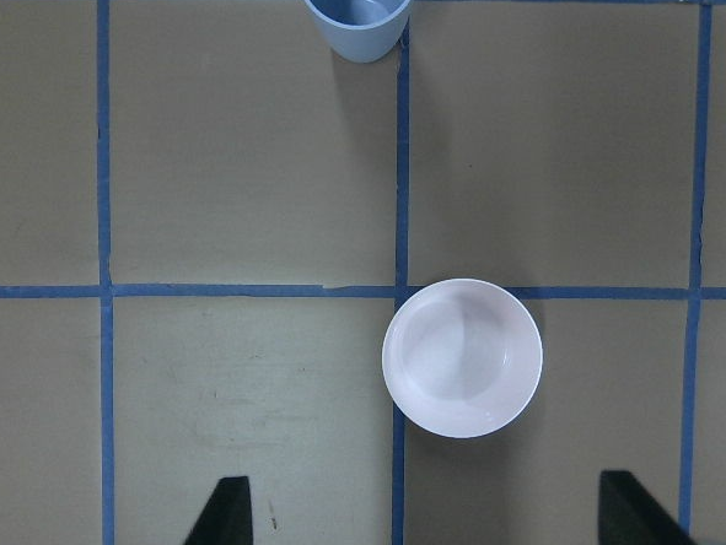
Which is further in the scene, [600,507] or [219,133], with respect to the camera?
[219,133]

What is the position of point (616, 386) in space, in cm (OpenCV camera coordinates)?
(20.9, 9.4, 46.5)

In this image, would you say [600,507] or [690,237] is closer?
[600,507]

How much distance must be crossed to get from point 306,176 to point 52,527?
362 mm

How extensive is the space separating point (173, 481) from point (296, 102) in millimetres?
328

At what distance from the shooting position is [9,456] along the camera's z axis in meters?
0.476

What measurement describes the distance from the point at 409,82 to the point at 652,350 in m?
0.296

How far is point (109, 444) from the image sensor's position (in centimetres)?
47.4

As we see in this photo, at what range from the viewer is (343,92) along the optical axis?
1.517ft

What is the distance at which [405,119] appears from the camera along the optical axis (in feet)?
1.515

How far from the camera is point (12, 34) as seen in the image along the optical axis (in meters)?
0.465

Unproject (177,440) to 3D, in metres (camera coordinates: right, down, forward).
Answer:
(-0.153, 0.139, 0.473)

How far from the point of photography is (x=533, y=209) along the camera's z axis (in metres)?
0.462

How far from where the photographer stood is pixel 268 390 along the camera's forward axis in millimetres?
470

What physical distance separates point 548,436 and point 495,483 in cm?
5.9

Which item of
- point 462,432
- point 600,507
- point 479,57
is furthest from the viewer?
point 479,57

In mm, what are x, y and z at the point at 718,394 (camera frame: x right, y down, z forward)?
(295, 101, 463)

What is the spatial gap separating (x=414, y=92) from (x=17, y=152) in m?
0.324

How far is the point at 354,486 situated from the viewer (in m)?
0.472

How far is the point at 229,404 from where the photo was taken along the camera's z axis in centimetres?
47.1

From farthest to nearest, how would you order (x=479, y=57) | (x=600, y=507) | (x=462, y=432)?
(x=479, y=57) → (x=462, y=432) → (x=600, y=507)

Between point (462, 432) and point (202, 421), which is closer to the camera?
point (462, 432)

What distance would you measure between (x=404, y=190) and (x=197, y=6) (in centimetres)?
22.1
